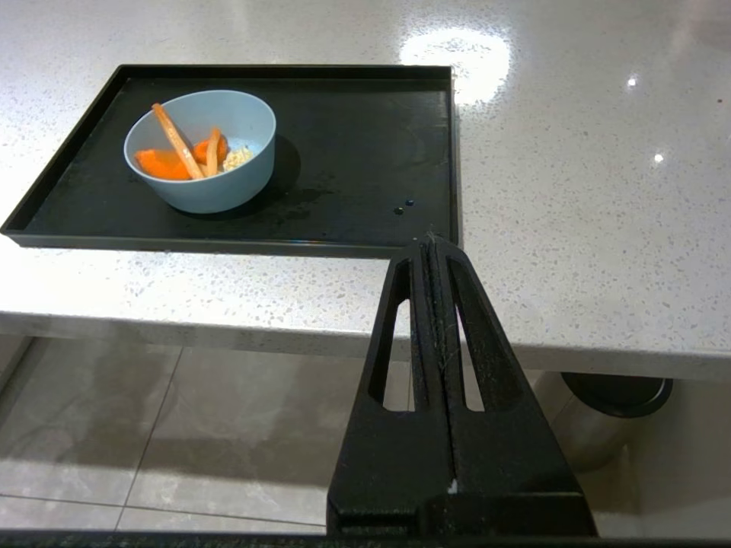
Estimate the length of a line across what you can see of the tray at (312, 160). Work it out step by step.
Actual span ~ 33.6 cm
Opposite edges: (51, 159), (456, 162)
Span in the image = sqrt((456 - 51)**2 + (162 - 159)**2) = 405 px
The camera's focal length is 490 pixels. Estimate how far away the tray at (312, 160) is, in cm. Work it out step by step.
Depth = focal length * actual span / span in the image = 490 * 33.6 / 405 = 40.7 cm
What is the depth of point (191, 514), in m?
1.037
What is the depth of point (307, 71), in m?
0.486
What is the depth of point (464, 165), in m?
0.420
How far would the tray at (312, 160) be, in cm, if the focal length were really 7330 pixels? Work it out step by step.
Depth = focal length * actual span / span in the image = 7330 * 33.6 / 405 = 608.1 cm
